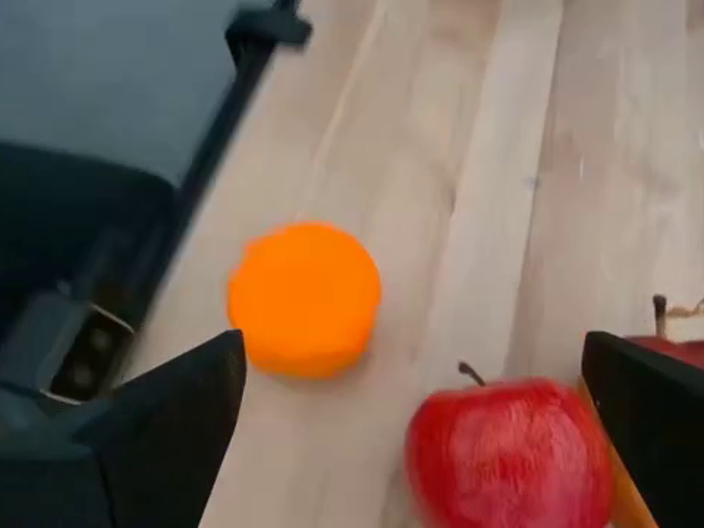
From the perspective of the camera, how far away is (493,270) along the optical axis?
26.7 cm

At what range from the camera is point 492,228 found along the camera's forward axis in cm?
27.8

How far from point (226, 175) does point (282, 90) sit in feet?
0.247

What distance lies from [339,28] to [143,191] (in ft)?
0.610

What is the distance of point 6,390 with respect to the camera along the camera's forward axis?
7.88 inches

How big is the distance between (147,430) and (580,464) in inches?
5.95

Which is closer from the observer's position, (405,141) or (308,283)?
(308,283)

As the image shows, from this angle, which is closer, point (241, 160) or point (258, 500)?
point (258, 500)

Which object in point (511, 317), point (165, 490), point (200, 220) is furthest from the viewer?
point (200, 220)

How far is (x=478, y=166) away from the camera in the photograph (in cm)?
29.6

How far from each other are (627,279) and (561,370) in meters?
0.069

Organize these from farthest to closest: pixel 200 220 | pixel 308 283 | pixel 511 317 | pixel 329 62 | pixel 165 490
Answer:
pixel 329 62
pixel 200 220
pixel 511 317
pixel 308 283
pixel 165 490

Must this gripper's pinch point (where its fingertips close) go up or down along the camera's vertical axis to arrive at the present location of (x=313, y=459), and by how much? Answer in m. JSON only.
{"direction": "down", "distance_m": 0.076}

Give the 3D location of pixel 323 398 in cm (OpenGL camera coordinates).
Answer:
(-1.4, -6.9, -24.3)

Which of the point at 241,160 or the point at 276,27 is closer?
the point at 241,160

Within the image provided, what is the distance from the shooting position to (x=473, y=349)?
0.819 feet

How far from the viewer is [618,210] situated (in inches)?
10.99

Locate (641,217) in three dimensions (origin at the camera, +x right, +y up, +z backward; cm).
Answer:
(17.5, 2.8, -27.6)

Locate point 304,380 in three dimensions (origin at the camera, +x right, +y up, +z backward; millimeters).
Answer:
(-24, -61, -247)

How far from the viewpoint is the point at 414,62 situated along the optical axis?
0.334m

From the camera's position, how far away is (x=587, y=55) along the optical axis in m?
0.330

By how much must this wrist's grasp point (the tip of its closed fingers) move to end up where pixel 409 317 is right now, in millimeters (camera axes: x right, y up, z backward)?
(16, -10, -150)

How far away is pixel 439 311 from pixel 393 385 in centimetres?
4.7

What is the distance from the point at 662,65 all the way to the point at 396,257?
24.3 cm

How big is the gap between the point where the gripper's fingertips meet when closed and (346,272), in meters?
0.107

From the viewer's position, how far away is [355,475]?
0.747 feet

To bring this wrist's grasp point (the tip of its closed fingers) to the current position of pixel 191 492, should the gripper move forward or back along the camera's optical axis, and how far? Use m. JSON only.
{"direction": "back", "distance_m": 0.026}
